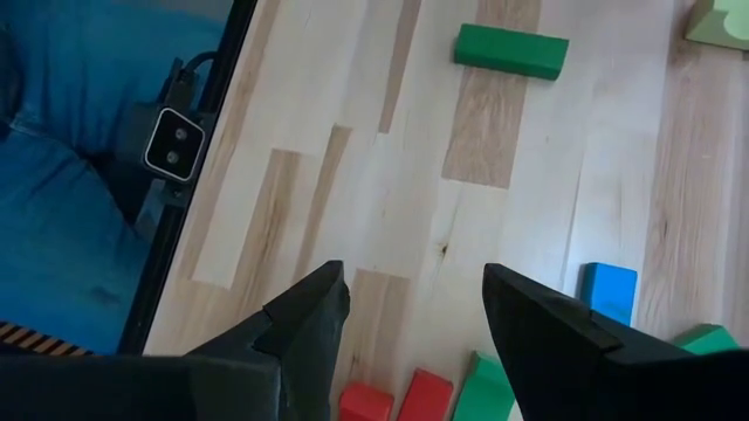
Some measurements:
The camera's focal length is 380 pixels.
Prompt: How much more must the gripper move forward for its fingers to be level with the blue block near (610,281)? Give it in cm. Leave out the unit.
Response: 9.6

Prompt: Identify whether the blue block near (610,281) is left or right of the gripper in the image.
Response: right

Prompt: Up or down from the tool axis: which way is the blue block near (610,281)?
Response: down

